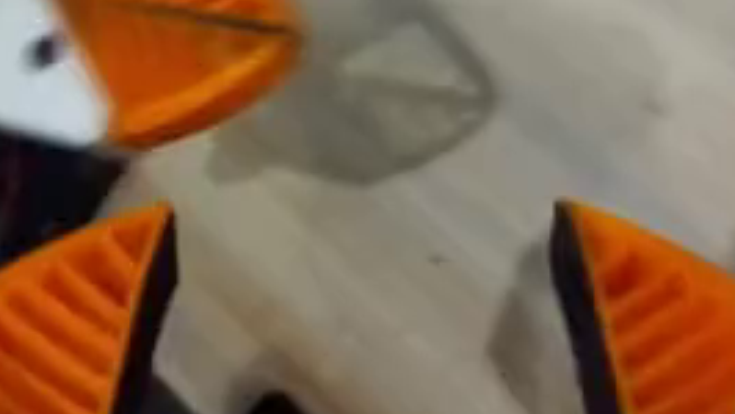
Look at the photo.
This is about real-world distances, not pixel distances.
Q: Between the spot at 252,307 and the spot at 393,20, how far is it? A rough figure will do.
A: About 0.15 meters, straight-line.
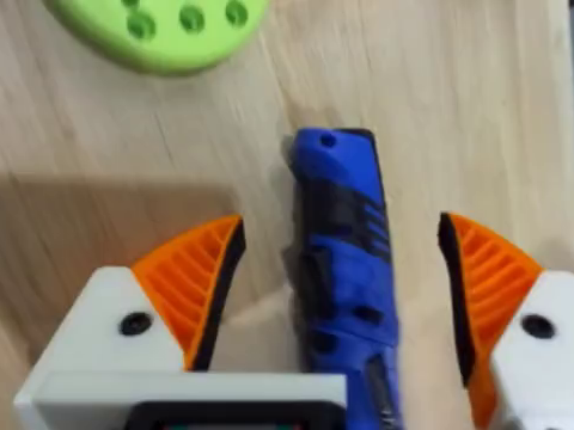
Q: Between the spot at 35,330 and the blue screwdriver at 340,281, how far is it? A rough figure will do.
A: About 0.12 meters, straight-line.
